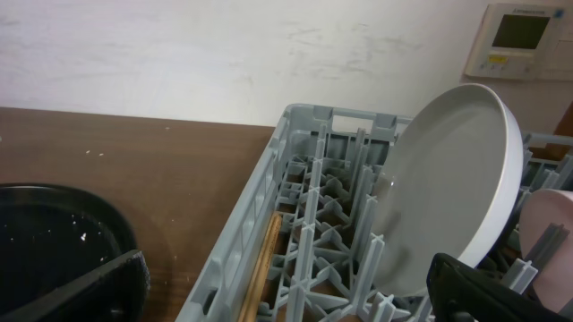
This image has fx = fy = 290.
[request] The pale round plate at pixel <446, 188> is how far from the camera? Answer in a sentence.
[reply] The estimated depth of the pale round plate at pixel <446, 188> from the camera is 0.250 m.
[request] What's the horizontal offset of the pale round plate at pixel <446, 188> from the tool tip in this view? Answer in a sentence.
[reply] To line the gripper up with the pale round plate at pixel <446, 188>, it needs to move 0.140 m right.
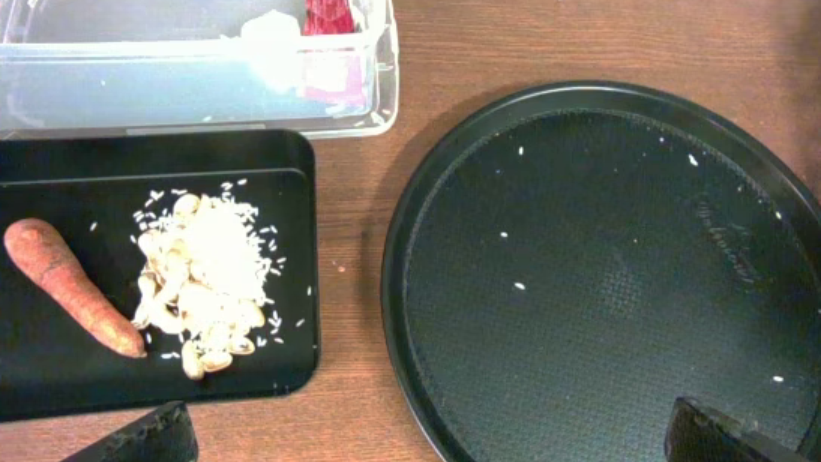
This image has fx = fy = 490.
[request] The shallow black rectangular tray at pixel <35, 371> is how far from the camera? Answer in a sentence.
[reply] The estimated depth of the shallow black rectangular tray at pixel <35, 371> from the camera is 0.316 m.
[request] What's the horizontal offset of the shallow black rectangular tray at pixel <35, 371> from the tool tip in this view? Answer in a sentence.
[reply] To line the gripper up with the shallow black rectangular tray at pixel <35, 371>, it needs to move 0.262 m left.
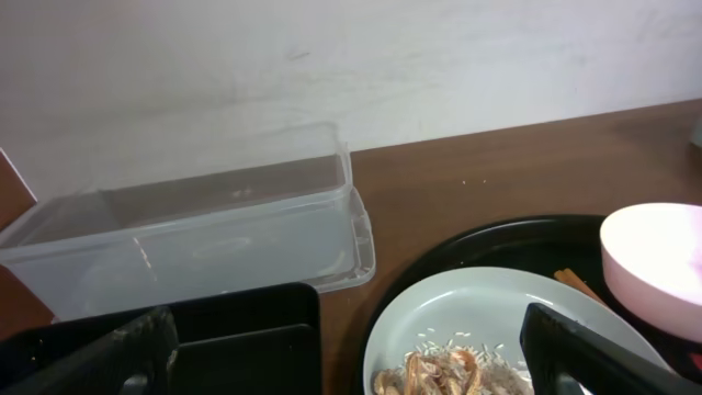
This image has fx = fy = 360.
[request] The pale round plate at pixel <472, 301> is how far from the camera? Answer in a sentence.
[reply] The estimated depth of the pale round plate at pixel <472, 301> from the camera is 0.297 m.
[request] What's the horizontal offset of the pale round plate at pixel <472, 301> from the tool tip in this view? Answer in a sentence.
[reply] To line the gripper up with the pale round plate at pixel <472, 301>, it needs to move 0.101 m right.
